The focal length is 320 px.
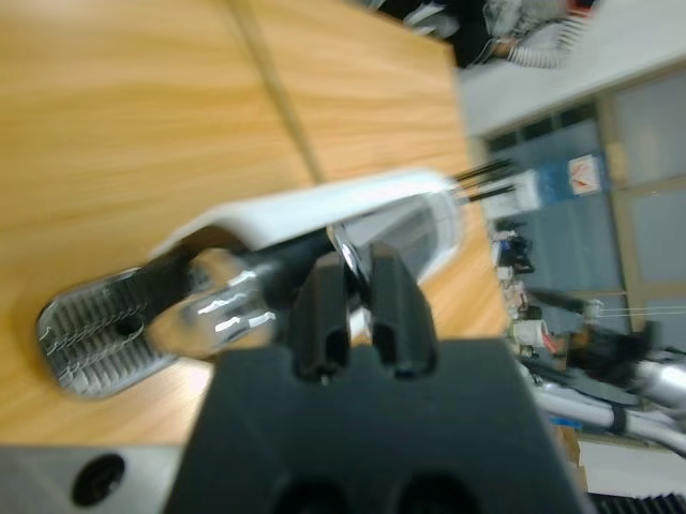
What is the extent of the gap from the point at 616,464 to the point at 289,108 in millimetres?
3803

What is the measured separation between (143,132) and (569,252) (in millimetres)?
3504

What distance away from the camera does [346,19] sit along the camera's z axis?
22.24 inches

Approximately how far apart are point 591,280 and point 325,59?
134.39 inches

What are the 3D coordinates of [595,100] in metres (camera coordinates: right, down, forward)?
(1.914, -1.388, 2.441)

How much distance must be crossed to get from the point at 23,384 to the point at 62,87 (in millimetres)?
239

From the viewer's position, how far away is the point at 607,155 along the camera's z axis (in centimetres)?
255.8

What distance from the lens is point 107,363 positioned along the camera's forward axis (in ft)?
0.808

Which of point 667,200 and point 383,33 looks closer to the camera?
point 383,33

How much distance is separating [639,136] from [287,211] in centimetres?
335.9

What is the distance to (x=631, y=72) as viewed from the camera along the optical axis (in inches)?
83.44

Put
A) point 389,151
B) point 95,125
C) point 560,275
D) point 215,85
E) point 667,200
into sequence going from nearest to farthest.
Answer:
1. point 95,125
2. point 215,85
3. point 389,151
4. point 667,200
5. point 560,275

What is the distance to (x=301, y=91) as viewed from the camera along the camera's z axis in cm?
46.2

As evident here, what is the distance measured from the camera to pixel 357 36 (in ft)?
1.915

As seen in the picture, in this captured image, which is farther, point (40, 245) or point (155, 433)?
point (155, 433)

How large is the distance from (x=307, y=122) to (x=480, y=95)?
276.8cm

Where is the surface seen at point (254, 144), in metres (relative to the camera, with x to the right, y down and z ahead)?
(-0.119, -0.166, 0.395)

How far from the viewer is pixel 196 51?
34.7 centimetres

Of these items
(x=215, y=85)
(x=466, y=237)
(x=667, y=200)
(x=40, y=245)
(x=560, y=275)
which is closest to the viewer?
(x=40, y=245)

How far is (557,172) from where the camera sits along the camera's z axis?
2.755m

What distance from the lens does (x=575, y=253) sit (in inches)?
116.47

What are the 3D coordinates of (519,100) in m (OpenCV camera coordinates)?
(1.346, -1.415, 2.520)

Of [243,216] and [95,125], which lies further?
[95,125]
